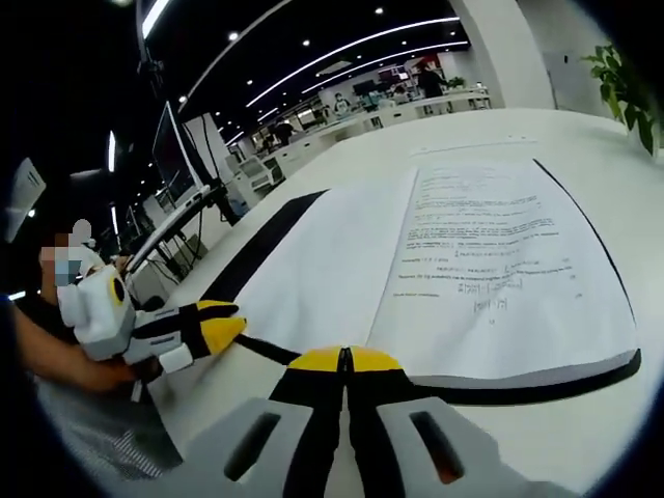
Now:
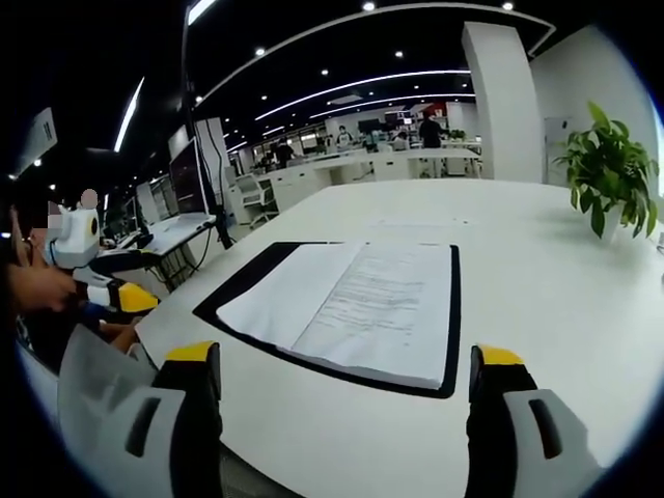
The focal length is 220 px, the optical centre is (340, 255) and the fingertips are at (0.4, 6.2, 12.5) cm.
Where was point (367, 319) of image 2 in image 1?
[493, 266]
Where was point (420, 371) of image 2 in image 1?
[621, 343]
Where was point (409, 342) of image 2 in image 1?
[581, 291]
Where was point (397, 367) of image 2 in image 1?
[595, 345]
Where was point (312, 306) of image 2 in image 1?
[381, 265]
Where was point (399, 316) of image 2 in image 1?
[542, 250]
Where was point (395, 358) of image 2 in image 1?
[583, 327]
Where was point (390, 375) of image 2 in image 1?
[590, 366]
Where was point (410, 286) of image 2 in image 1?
[523, 204]
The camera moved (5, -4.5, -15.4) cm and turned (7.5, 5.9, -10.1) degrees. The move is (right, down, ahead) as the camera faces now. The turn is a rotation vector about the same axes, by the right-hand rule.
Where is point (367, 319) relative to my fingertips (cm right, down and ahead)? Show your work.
Same point in image 1: (493, 266)
Lens distortion: too large to triangulate
Depth ≈ 28.0 cm
Right of the camera ≈ 3.6 cm
Down from the camera ≈ 8.5 cm
From the fingertips = (right, down, depth) − fingertips = (3.6, 8.5, 28.0) − (0.4, 6.2, 12.5) = (3.2, 2.3, 15.5) cm
Would the fingertips close on that exact spot? no
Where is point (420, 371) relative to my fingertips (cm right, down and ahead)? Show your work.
Same point in image 1: (621, 343)
Lens distortion: too large to triangulate
Depth ≈ 19.0 cm
Right of the camera ≈ 8.1 cm
Down from the camera ≈ 11.9 cm
From the fingertips = (right, down, depth) − fingertips = (8.1, 11.9, 19.0) − (0.4, 6.2, 12.5) = (7.7, 5.7, 6.5) cm
Would the fingertips close on that exact spot? no
